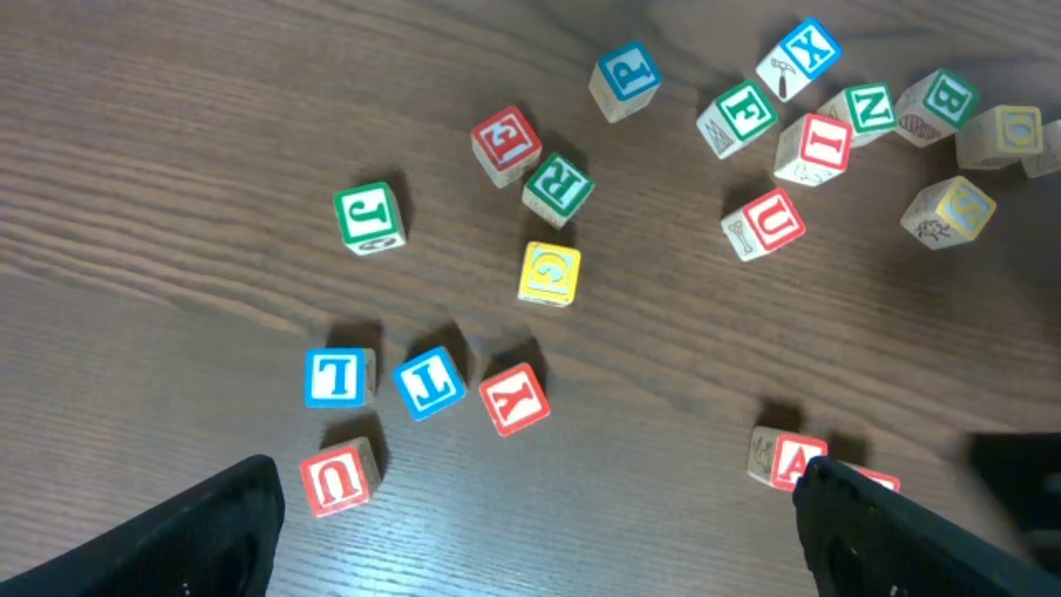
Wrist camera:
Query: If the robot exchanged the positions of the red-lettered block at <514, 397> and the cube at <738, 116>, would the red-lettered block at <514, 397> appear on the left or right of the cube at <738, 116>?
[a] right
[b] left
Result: [a] right
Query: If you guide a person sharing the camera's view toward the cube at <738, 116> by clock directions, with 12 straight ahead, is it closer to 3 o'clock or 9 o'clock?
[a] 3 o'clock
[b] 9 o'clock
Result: [a] 3 o'clock
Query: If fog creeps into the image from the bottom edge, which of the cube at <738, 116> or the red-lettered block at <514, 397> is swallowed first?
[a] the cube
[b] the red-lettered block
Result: [b] the red-lettered block
